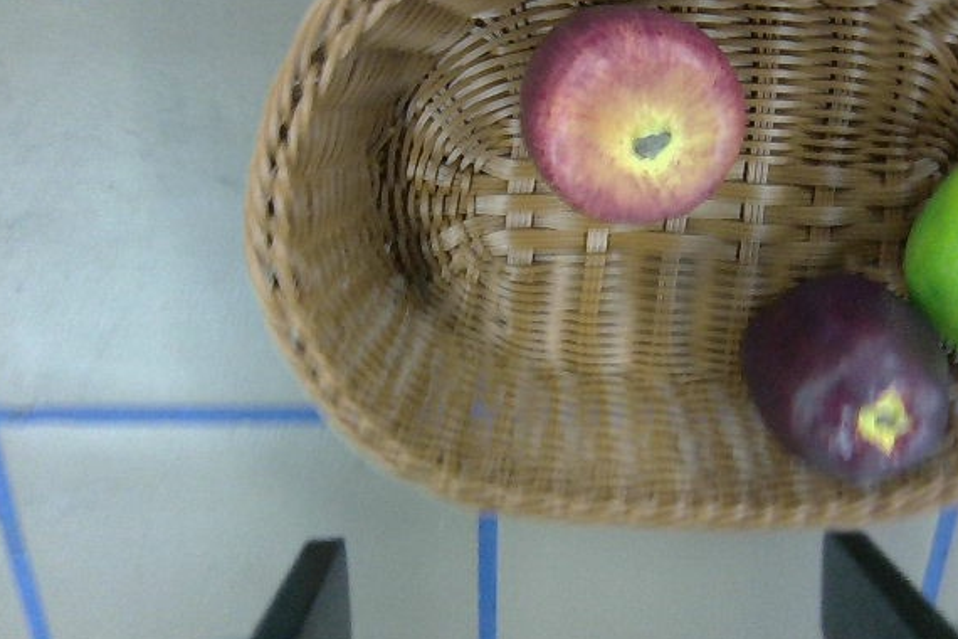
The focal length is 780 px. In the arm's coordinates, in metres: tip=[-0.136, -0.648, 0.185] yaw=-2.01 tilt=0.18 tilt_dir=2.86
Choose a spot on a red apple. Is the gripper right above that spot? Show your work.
Red apple: at (632, 108)
Spot straight below the gripper: (537, 281)
Gap right in the image ~ 0.028 m
Gap up in the image ~ 0.079 m
Image right, in the arm's axes = (cos(yaw), sin(yaw)) = (cos(-2.01), sin(-2.01)) = (-0.425, -0.905)
Image up, in the arm's axes = (-sin(yaw), cos(yaw)) = (0.905, -0.425)
Move = gap right * image right + gap up * image up = 0.028 * (-0.425, -0.905) + 0.079 * (0.905, -0.425) = (0.060, -0.059) m
New position = tip + move = (-0.136, -0.648) + (0.060, -0.059) = (-0.076, -0.707) m
Distance to move = sqrt(0.060**2 + (-0.059)**2) = 0.084 m
Lined up (within 0.02 m)? 0.084 >= 0.02, so no
